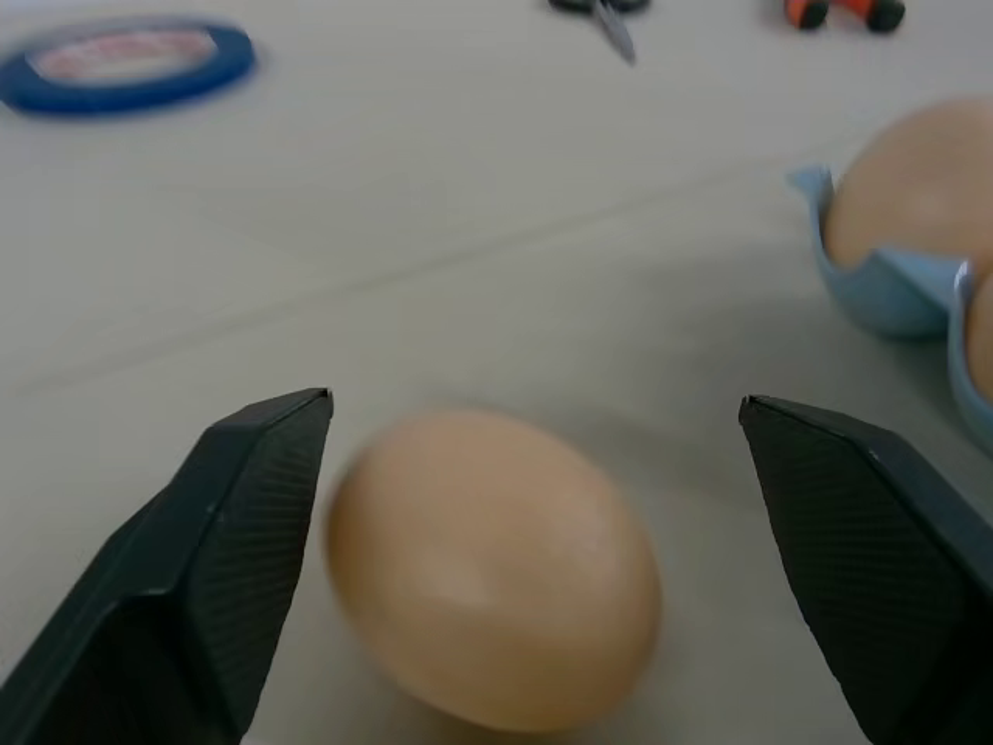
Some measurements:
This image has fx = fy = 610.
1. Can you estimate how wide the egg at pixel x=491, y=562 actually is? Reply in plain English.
Width-wise, the egg at pixel x=491, y=562 comes in at 2.0 in.
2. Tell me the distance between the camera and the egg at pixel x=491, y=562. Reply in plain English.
From the viewpoint of this photo, the egg at pixel x=491, y=562 is 3.1 in away.
